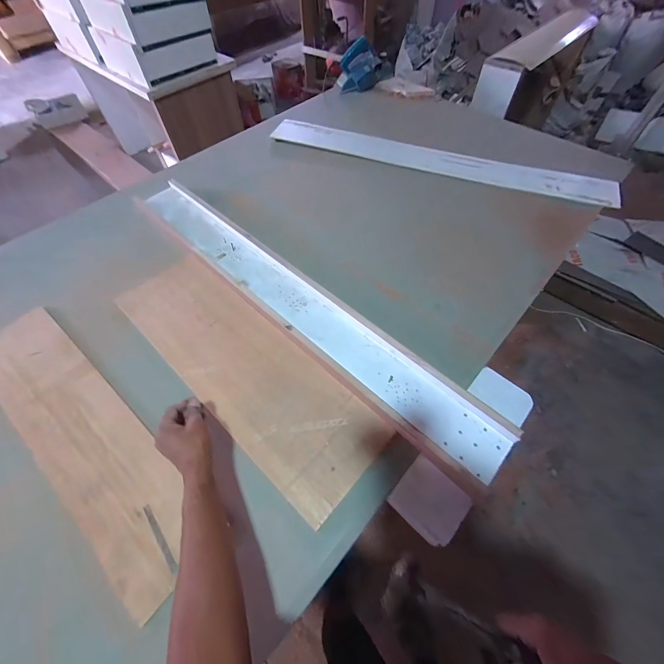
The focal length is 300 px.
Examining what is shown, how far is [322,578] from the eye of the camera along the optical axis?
0.485 meters

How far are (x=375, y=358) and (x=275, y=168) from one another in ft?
2.925

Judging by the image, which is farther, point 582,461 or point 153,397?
point 582,461

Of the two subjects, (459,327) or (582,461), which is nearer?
(459,327)

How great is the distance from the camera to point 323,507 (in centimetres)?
53.2

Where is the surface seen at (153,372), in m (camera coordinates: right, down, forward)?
(-0.403, 0.091, 0.681)

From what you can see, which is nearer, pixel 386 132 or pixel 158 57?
pixel 386 132

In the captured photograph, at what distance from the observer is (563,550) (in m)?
1.226

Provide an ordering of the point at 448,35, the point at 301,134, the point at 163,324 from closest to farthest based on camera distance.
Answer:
the point at 163,324, the point at 301,134, the point at 448,35

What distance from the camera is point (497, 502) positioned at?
131.8 centimetres

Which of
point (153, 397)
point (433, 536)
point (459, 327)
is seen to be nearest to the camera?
point (433, 536)

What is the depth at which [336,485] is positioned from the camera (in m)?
0.547

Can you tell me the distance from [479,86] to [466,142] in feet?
0.798

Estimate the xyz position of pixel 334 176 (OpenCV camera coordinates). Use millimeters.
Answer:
(11, -590, 1143)

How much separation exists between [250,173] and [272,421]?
37.16 inches

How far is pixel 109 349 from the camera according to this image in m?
0.715

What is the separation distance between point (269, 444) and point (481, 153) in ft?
5.994

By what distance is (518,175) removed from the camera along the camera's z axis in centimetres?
111.6

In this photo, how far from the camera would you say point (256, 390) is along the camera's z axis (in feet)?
2.117

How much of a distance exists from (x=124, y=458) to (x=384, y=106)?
1.751m

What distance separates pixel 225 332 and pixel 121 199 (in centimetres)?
63.1

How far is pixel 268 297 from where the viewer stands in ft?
2.498

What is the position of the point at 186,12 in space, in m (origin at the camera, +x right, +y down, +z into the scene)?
(-0.817, -1.791, 1.692)
